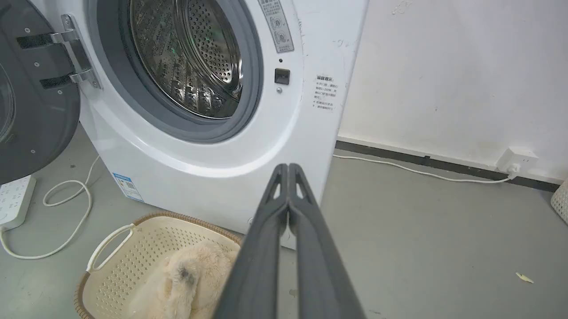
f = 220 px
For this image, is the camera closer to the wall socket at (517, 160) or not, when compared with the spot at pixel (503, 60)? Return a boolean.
false
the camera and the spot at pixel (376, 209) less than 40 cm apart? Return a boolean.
false
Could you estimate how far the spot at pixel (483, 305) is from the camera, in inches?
19.8 in
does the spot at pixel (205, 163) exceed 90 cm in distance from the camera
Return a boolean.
false
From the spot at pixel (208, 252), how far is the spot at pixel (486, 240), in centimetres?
81.5 cm
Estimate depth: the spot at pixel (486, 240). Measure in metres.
0.643 m
